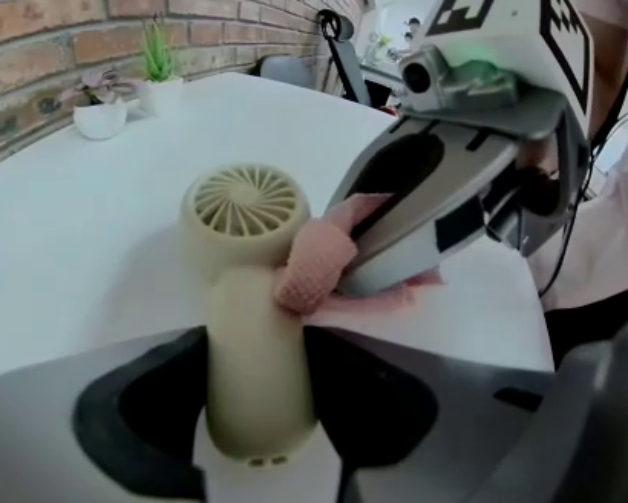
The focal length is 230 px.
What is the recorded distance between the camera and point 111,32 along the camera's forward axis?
0.145 meters

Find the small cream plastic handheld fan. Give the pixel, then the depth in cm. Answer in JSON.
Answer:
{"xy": [245, 218], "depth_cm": 10.3}

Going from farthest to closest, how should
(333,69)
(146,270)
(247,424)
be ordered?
(333,69), (146,270), (247,424)

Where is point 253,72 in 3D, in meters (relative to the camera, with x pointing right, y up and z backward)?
(-0.150, 0.512, -0.524)

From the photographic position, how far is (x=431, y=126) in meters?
0.117

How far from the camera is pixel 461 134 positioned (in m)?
0.100

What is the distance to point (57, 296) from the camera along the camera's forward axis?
0.082m

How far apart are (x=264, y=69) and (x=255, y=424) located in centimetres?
71.7

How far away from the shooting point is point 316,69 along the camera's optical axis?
111.0 cm

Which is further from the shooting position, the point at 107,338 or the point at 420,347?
the point at 420,347

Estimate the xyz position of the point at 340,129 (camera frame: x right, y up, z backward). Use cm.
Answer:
(4.6, 17.9, -31.9)

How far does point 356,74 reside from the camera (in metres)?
0.999

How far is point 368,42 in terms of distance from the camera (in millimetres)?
1654

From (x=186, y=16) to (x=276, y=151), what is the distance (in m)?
0.354

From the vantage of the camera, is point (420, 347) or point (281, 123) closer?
point (420, 347)

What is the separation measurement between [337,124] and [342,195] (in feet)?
0.827

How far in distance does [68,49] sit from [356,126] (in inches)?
16.94

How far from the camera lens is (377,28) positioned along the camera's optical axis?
5.075 feet
